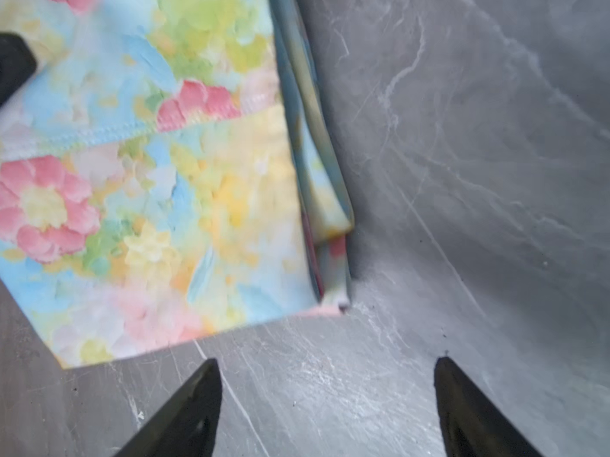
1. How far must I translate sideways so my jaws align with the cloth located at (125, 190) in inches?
left by 4.1 in
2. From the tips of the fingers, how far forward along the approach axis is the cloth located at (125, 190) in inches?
2.8 in
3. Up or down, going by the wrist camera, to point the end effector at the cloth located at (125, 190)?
up
